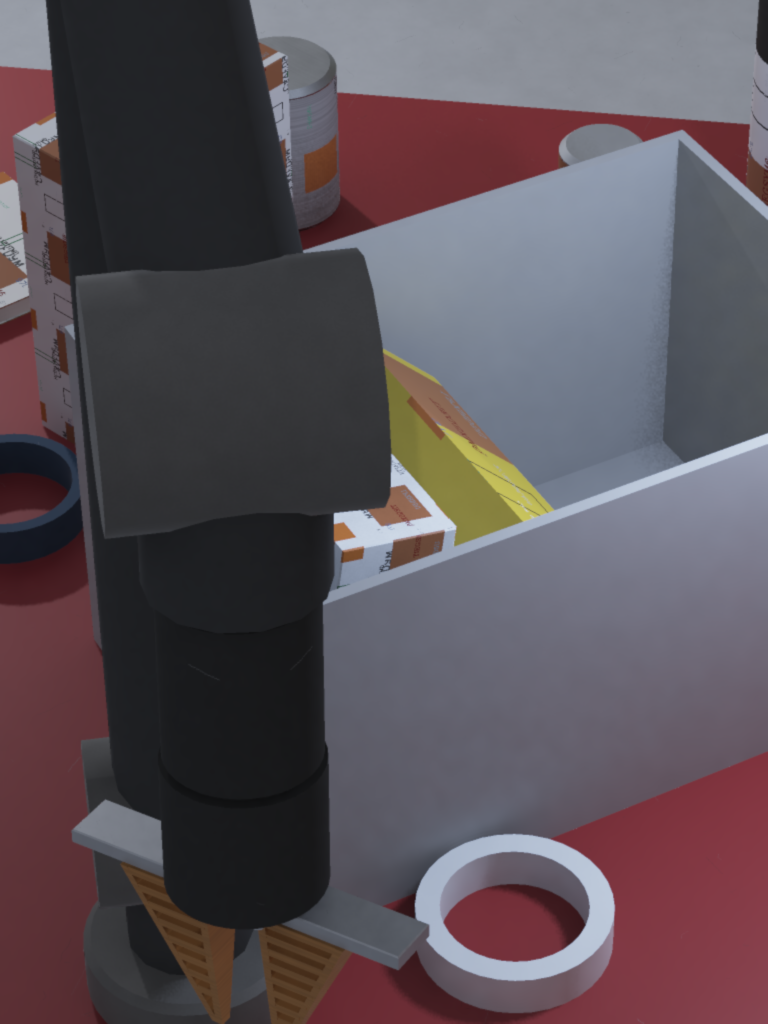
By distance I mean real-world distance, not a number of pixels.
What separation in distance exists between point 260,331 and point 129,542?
408mm

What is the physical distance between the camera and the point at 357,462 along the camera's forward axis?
3.263ft

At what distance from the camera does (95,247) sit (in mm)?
1255

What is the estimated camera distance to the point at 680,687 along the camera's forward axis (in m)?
1.702

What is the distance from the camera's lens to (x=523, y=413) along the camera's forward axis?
74.83 inches

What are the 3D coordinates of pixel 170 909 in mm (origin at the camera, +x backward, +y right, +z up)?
(-1143, -75, -139)

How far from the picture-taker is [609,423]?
6.369 feet

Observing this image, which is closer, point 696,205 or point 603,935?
point 603,935

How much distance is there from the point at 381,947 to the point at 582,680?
1.895 feet

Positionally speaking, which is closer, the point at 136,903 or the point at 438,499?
the point at 136,903

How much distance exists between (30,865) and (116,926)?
0.099 meters

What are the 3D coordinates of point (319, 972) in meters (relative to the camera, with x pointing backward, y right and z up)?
(-1.117, -0.022, -0.157)

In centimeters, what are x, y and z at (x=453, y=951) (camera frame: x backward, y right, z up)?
(-163.0, 3.5, -21.9)

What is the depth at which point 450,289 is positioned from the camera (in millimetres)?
1815

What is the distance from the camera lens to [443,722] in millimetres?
1627

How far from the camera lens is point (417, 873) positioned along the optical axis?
168.6 cm

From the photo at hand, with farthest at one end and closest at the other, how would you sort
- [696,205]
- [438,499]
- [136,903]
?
[696,205], [438,499], [136,903]

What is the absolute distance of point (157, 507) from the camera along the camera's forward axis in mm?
997

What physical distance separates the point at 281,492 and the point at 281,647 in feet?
0.221

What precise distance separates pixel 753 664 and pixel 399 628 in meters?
0.241

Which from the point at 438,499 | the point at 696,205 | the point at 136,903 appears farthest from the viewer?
the point at 696,205

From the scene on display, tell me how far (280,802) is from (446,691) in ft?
1.774
